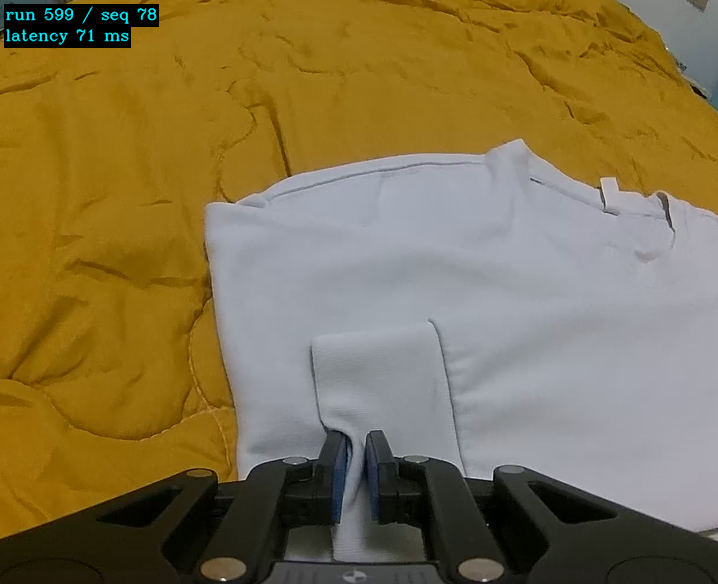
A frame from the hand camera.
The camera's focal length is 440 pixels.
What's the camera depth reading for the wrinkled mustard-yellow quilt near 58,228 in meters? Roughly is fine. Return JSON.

{"estimate_m": 0.19}

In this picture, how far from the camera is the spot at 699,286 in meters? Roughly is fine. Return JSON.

{"estimate_m": 0.22}

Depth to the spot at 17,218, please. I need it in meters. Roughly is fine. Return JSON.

{"estimate_m": 0.19}

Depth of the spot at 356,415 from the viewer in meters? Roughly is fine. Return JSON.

{"estimate_m": 0.14}

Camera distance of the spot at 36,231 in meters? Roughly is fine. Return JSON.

{"estimate_m": 0.18}

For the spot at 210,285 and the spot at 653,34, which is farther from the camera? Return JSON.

{"estimate": "spot at 653,34"}

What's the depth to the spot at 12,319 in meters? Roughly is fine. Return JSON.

{"estimate_m": 0.15}

